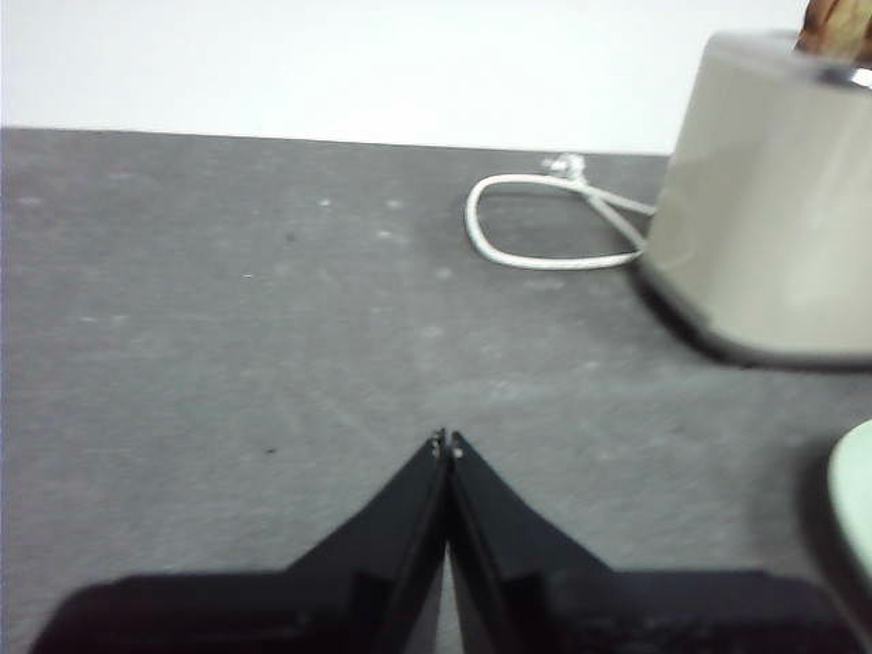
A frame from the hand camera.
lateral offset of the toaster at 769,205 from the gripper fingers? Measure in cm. right by 18.1 cm
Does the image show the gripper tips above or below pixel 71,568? above
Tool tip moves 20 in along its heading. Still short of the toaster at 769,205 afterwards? no
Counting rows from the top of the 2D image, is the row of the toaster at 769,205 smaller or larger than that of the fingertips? smaller
